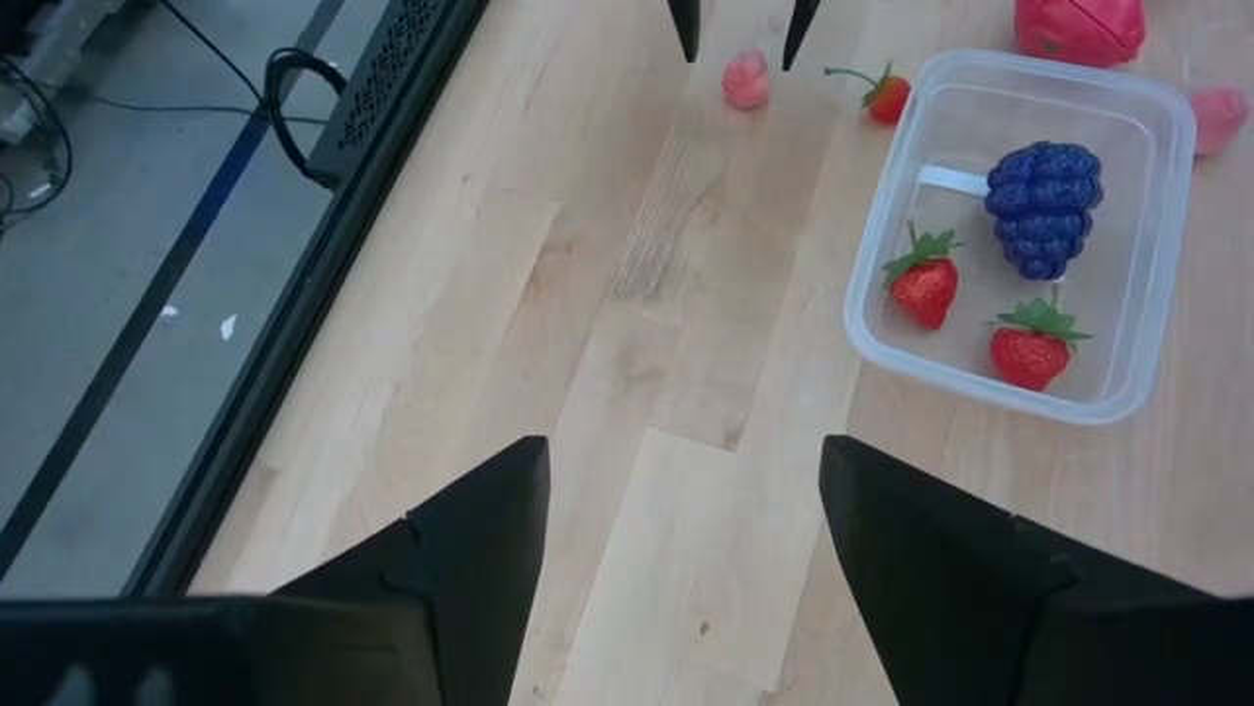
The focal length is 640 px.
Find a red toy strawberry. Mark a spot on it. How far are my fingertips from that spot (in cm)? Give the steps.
Where the fingertips would meet: pixel (690, 471), depth ~ 11.0 cm
Red toy strawberry: pixel (921, 281), depth ~ 30.3 cm
Ahead = object depth - fingertip depth = 30.3 - 11.0 = 19.3 cm
Right of the fingertips ~ 12.9 cm
Down from the fingertips ~ -5.7 cm
Straight-line distance = sqrt(ahead**2 + right**2 + down**2) = sqrt(19.3**2 + 12.9**2 + (-5.7)**2) = 23.9 cm
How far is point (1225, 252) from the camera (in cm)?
31.3
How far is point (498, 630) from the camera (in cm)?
7.9
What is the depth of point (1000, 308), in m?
0.32
